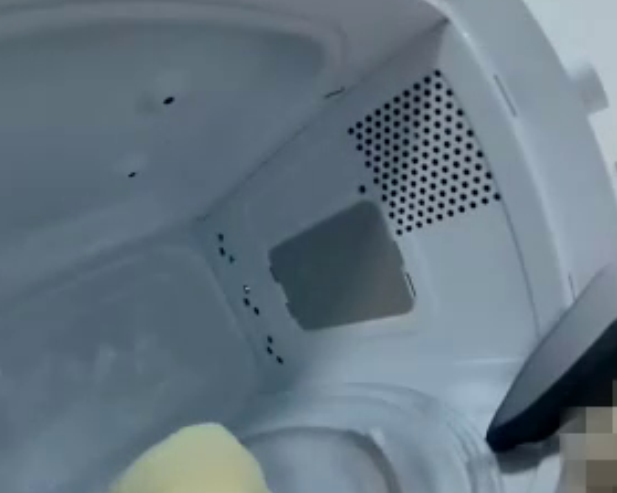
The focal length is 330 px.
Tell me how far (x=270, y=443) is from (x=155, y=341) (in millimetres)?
143

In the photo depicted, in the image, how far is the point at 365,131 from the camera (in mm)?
197

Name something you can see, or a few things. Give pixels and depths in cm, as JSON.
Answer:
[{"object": "perforated vent", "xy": [425, 149], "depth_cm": 18.0}, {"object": "plate", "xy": [383, 469], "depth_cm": 13.8}]

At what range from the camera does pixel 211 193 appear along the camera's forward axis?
0.268 m

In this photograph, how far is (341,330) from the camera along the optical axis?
0.244 m

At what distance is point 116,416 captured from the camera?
212 millimetres

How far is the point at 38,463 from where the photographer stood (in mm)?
154

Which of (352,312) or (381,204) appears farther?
(352,312)

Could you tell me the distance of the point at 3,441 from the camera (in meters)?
0.143

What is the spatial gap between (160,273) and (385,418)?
225 millimetres

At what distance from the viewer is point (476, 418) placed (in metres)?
0.156

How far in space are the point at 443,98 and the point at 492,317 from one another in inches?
4.27

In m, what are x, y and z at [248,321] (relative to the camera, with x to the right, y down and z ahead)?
(-0.056, 0.070, 0.314)

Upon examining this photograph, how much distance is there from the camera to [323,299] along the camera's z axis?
0.817ft

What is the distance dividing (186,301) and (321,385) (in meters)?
0.146

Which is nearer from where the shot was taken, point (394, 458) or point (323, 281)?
point (394, 458)

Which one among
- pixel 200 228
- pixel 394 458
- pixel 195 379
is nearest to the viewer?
pixel 394 458

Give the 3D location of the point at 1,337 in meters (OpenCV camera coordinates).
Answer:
(-0.222, 0.050, 0.173)
